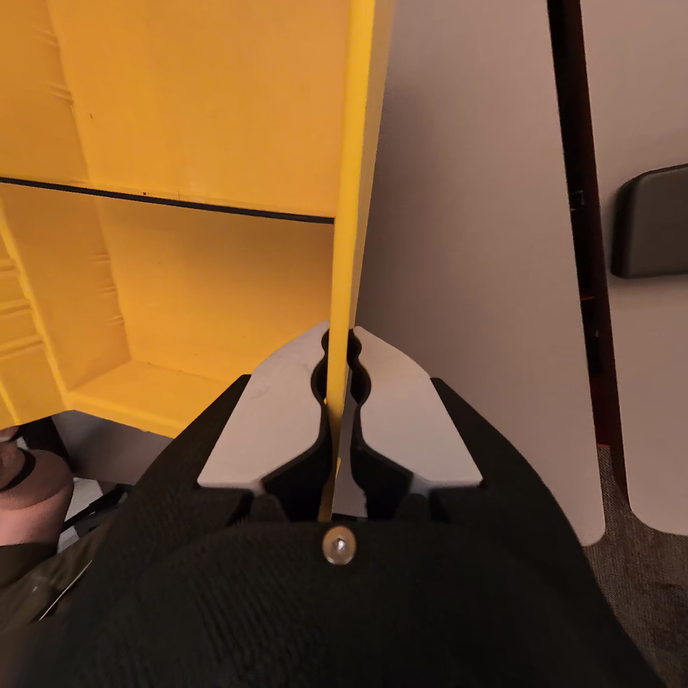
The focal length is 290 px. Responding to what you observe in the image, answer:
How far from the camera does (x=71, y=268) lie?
18.7 centimetres

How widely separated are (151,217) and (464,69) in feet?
0.695

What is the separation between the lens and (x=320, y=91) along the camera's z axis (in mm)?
134

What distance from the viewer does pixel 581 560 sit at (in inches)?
2.03

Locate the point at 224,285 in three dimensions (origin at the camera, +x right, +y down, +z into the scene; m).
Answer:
(-0.078, -0.038, 0.190)

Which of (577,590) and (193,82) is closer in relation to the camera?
(577,590)

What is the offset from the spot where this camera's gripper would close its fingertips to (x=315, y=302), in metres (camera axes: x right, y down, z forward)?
(-0.016, -0.018, 0.031)

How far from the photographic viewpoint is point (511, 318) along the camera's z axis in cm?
19.7

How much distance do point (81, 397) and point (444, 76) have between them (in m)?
0.319

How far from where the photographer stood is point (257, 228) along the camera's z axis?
0.555 ft

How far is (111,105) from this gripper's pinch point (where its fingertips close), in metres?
0.181

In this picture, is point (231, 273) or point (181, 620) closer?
point (181, 620)

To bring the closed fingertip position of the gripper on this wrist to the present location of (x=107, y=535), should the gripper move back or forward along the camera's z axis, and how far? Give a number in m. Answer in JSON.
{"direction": "back", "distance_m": 0.090}

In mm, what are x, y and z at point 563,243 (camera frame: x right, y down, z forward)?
(133, -61, 175)

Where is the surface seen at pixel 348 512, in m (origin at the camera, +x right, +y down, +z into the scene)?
(0.005, 0.181, 0.311)

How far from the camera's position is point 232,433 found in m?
0.076

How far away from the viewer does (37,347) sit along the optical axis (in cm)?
18.1

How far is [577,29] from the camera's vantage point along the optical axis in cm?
16.9

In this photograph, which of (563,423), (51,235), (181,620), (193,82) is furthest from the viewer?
(563,423)

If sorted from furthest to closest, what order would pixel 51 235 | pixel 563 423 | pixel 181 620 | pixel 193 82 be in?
pixel 563 423 → pixel 51 235 → pixel 193 82 → pixel 181 620

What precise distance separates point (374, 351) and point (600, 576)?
4.476ft

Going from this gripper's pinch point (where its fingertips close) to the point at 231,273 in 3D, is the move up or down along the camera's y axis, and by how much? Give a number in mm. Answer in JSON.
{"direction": "up", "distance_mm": 38}

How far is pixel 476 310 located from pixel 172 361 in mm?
234

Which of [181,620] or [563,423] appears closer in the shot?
[181,620]

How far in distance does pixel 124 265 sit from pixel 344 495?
0.935 feet

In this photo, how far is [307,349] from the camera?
0.109 meters

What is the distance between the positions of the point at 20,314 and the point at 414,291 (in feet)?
0.821
